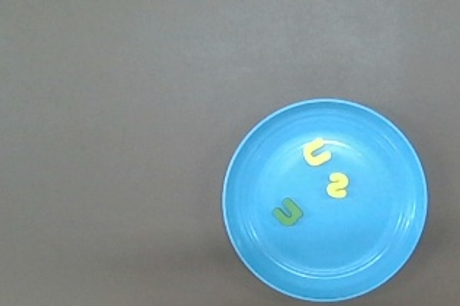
[INFO] the blue plate breadth: 196 millimetres
